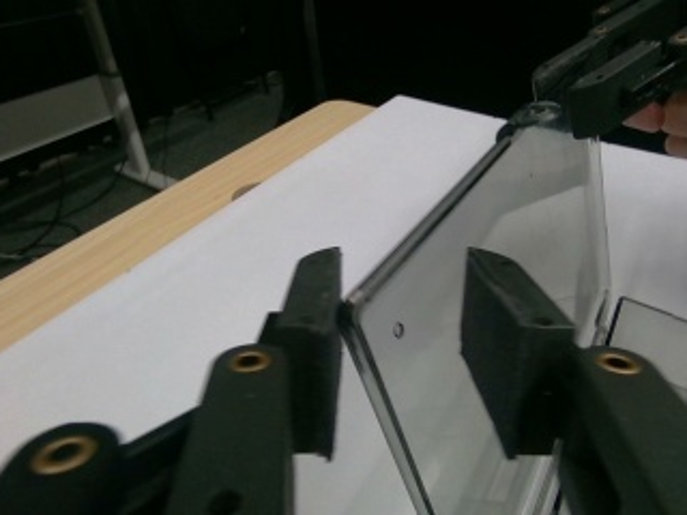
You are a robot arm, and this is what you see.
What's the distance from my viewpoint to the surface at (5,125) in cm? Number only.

144.4

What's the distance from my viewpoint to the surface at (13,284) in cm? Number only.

36.2

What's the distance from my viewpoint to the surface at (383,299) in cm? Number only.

9.0

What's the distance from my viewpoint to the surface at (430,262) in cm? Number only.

10.5

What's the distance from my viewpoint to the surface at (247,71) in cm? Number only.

238.8

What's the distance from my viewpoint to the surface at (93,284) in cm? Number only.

35.9

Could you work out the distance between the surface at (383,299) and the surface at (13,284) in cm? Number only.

37.5

